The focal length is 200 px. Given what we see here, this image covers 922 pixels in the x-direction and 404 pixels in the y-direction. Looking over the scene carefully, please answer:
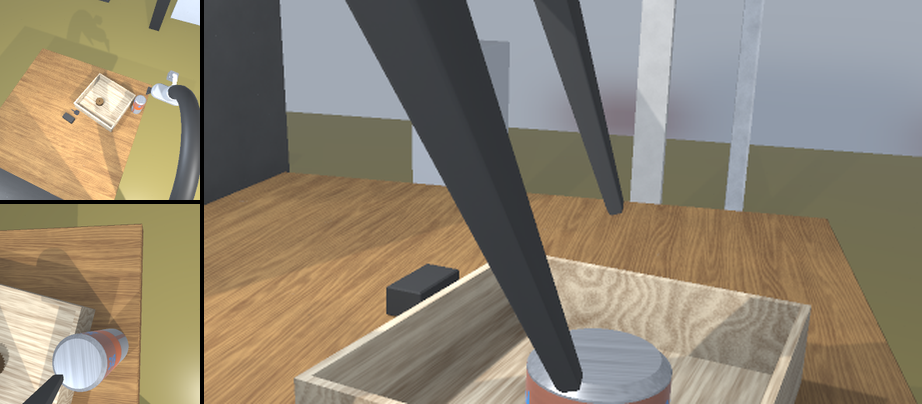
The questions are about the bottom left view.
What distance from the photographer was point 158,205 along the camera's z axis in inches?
37.45

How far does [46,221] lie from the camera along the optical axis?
110.9 centimetres

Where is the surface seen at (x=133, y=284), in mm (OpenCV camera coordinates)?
(52, -30, 311)

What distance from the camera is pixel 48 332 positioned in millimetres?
342

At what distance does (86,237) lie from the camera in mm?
339

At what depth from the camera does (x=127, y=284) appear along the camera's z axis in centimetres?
31.3

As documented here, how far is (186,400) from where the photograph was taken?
843 mm

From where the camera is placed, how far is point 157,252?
3.065 ft

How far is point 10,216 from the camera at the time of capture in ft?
3.84

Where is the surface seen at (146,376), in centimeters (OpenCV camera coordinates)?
(21.4, 33.2, 90.2)

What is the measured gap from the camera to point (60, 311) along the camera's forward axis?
338 millimetres

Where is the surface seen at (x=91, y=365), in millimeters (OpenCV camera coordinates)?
(-7, 54, 181)
